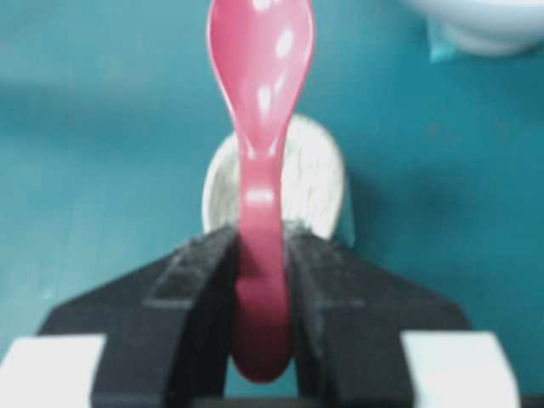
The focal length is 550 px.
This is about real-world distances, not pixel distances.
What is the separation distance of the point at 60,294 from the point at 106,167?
0.08 meters

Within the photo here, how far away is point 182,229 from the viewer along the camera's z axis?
0.911 ft

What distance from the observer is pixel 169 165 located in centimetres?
30.0

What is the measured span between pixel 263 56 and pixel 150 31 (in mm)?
218

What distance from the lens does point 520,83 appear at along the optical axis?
289 mm

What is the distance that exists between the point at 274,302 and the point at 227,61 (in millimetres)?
73

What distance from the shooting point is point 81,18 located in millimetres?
377

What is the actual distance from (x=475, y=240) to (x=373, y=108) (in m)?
0.09

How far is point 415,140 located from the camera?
0.28 m

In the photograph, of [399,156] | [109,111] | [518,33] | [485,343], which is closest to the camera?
[485,343]

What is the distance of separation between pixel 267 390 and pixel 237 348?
0.09m

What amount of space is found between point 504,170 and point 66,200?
8.89 inches

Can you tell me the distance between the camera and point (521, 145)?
27.0 centimetres

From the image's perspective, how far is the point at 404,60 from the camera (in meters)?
0.31

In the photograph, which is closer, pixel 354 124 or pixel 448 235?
pixel 448 235

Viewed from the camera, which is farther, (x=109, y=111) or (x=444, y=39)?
(x=109, y=111)

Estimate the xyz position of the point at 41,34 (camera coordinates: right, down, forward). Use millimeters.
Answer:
(-155, -121, 375)

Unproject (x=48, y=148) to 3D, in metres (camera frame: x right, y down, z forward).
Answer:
(-0.128, -0.037, 0.321)

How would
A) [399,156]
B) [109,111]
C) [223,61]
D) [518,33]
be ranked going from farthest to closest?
[109,111]
[399,156]
[518,33]
[223,61]

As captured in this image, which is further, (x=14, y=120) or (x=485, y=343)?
(x=14, y=120)

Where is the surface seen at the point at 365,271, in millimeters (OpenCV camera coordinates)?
(19, 12, 108)

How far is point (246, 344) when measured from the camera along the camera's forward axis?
14.6 centimetres

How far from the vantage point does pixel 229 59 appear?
166 millimetres
